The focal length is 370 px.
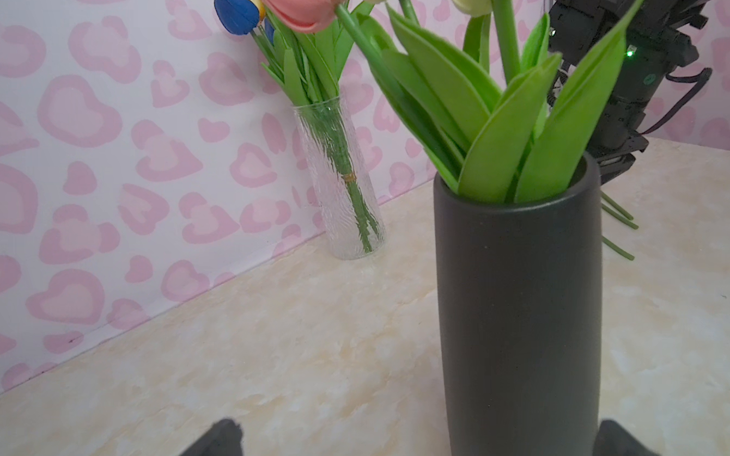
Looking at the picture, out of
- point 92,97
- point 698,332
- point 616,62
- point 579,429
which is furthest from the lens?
point 92,97

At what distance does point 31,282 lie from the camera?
49.1 cm

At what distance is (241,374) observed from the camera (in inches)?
15.77

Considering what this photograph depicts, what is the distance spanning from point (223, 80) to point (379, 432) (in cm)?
44.2

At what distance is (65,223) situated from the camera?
1.597 ft

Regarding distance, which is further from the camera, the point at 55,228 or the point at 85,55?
the point at 55,228

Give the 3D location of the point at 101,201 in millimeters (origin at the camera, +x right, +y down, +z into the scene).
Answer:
(-316, -30, 496)

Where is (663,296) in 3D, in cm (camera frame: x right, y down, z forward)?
(29.4, 6.3, 32.2)

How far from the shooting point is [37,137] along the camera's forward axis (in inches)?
17.82

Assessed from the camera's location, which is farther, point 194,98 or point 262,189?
point 262,189

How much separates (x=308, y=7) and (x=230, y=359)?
1.232 ft

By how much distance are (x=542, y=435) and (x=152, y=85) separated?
0.527 m

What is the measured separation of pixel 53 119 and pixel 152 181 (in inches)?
4.20

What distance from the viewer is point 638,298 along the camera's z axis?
32.9cm

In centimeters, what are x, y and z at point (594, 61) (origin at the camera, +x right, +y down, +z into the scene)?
(7.2, -4.9, 10.6)

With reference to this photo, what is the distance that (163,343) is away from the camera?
47.8 centimetres

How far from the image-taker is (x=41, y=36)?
0.430 metres

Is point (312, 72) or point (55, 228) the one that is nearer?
point (312, 72)

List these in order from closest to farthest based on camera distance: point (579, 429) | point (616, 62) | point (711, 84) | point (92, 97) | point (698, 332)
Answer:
1. point (616, 62)
2. point (579, 429)
3. point (698, 332)
4. point (92, 97)
5. point (711, 84)

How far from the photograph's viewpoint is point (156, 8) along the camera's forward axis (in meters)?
0.461

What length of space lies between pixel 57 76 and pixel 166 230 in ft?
0.631

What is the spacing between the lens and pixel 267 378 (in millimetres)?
384

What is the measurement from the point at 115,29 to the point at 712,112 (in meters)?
0.860
